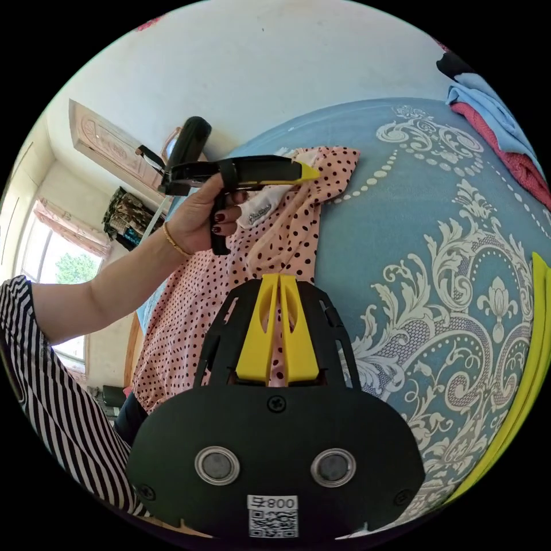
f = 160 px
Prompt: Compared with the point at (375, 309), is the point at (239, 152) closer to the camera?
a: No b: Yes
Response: a

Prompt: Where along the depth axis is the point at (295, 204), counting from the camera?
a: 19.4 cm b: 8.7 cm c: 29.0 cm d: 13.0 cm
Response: a

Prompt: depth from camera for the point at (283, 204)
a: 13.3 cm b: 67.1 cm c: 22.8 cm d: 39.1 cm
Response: c

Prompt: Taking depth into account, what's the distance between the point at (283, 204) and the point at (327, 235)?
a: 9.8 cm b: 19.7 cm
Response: a

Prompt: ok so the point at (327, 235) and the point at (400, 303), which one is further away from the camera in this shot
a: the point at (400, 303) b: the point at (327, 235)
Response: b

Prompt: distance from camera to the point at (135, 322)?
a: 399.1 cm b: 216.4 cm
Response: b

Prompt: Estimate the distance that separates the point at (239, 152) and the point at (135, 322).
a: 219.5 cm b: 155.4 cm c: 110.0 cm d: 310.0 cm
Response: d

